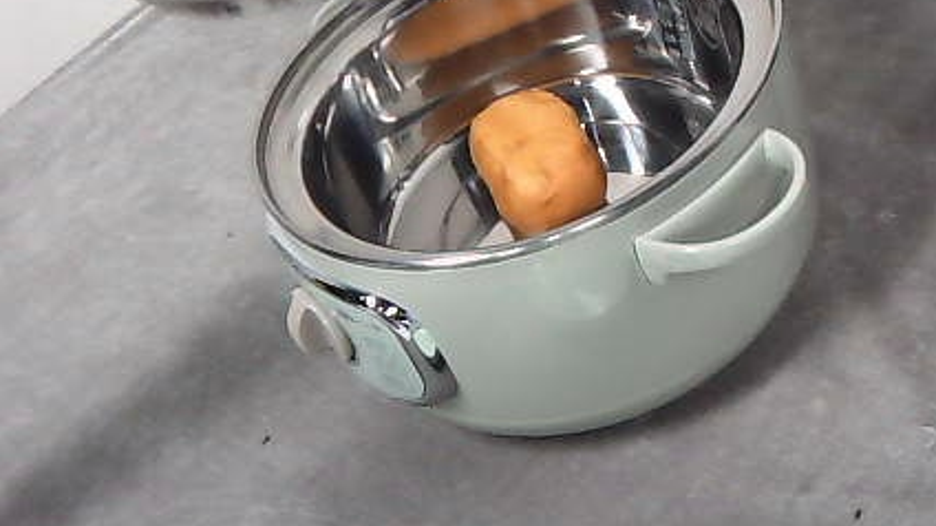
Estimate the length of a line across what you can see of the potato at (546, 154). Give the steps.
Physical size ≈ 5.3 cm
Edge pixels: (486, 185), (587, 134)
Size in the image = √((587 - 486)² + (185 - 134)²) = 113 px
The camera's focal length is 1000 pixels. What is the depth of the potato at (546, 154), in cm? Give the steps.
Distance = focal length × physical size / size in the image = 1000 × 5.3 / 113 = 46.9 cm
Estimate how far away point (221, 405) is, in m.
0.549
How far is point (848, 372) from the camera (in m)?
0.452
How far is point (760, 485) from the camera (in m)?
0.428
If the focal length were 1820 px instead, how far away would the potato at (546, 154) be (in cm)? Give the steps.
Distance = focal length × physical size / size in the image = 1820 × 5.3 / 113 = 85.4 cm
